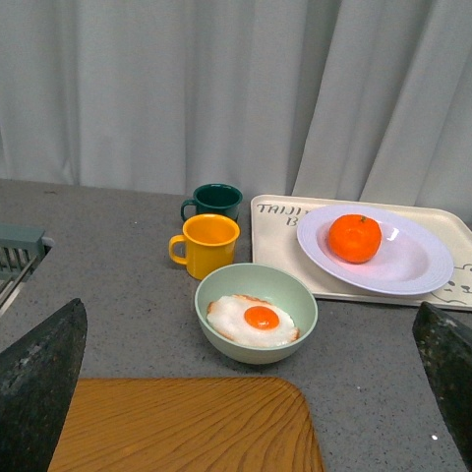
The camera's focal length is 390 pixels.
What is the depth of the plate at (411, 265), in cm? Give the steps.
Actual size: about 22.6 cm
Opposite edges: (298, 224), (451, 275)
Apparent size = sqrt((451 - 298)^2 + (275 - 224)^2) = 161 px
Depth = focal length * actual size / apparent size = 390 * 22.6 / 161 = 54.7 cm
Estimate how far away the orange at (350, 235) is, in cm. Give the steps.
Actual size: about 7.2 cm
Opposite edges: (332, 226), (377, 249)
Apparent size = sqrt((377 - 332)^2 + (249 - 226)^2) = 51 px
Depth = focal length * actual size / apparent size = 390 * 7.2 / 51 = 55.1 cm
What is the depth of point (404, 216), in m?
0.717
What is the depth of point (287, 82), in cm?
61.5
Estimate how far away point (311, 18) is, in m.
0.576
